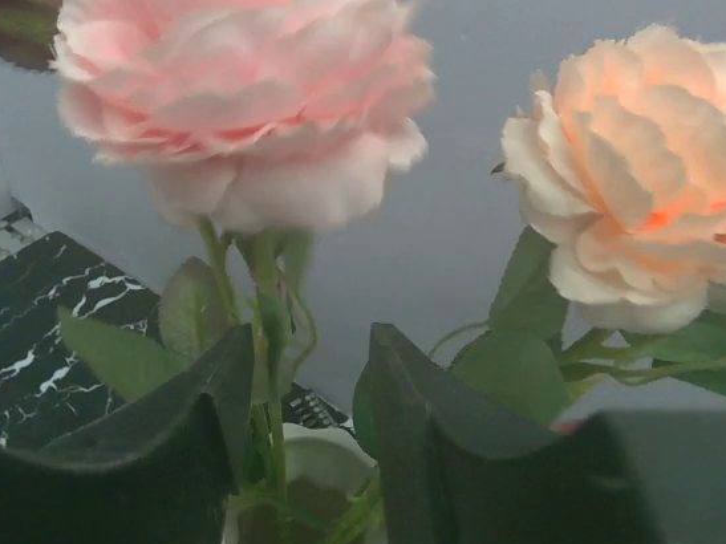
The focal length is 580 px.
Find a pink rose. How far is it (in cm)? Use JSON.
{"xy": [240, 63], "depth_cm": 9.7}
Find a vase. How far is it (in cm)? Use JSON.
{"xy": [327, 459], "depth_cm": 21.8}
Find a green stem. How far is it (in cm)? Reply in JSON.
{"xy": [357, 516], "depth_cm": 19.3}
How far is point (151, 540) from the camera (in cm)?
6.0
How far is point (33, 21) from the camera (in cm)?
12.1
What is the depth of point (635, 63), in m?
0.117
